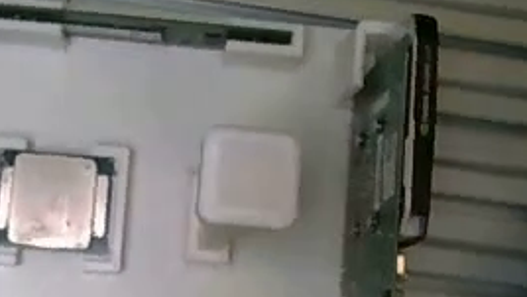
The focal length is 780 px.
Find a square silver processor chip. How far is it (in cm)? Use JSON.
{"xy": [52, 195], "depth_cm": 35.0}
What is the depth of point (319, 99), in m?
0.369
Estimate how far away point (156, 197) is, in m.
0.362
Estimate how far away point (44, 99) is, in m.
0.363
